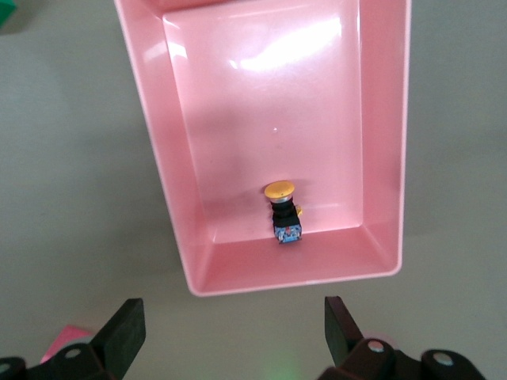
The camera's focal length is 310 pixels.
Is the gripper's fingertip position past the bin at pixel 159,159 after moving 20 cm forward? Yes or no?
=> yes
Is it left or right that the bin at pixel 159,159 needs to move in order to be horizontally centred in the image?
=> right
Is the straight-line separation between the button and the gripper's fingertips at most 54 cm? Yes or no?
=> yes
